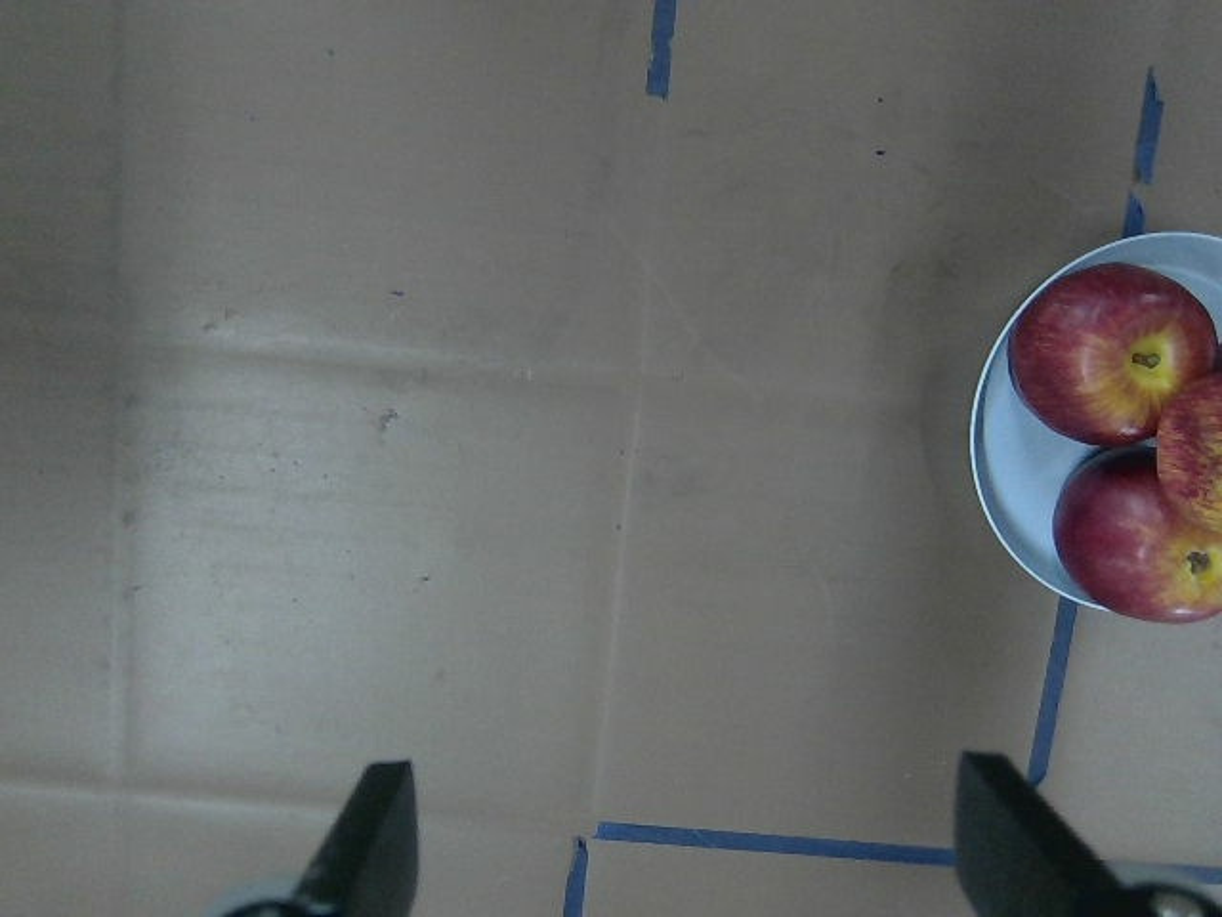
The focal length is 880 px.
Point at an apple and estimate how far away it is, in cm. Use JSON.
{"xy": [1114, 335], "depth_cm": 36.7}
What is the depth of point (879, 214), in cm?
42.5
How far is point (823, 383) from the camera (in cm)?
43.7
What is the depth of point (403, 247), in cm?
42.3
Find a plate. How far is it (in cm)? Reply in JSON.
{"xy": [1024, 463], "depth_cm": 44.1}
